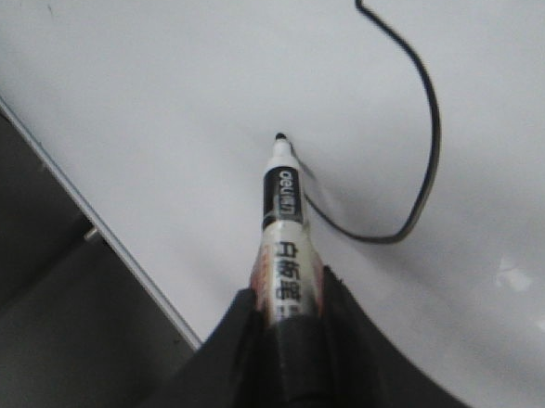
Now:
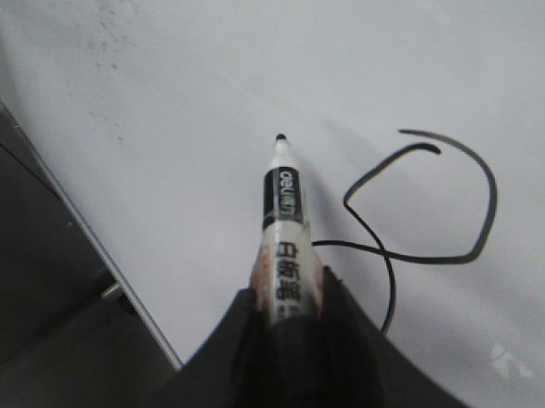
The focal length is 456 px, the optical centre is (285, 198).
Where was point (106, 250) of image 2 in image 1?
[59, 169]
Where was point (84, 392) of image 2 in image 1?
[78, 335]
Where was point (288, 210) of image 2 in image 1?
moved
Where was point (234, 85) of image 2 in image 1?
out of view
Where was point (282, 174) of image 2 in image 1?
moved
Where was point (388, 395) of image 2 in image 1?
on the gripper
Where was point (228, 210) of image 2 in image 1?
[188, 73]
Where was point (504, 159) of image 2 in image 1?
out of view
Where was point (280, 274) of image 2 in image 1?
moved
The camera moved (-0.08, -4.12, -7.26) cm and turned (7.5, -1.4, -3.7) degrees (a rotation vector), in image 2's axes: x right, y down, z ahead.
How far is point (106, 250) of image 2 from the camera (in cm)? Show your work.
Match in image 1: (59, 169)
Lens distortion: small
Corrected for the turn = (59, 169) rotated by (-7.5, 1.4, 3.7) degrees = (73, 215)
Parallax in y = 215 - 250 = -35 px
Pixels from centre = 215 - 198 = 17 px
Depth = (focal length · move down - pixels from centre · move ahead) / parallax = (456 · (-4.12) - 17 · (-7.26)) / (-35) = (-1878.72 - (-123.42)) / (-35) = -1755.3 / (-35) = 50.2 cm
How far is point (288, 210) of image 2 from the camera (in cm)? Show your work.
Match in image 1: it moved, so can't triangulate
Depth by eye ≈ 14.4 cm
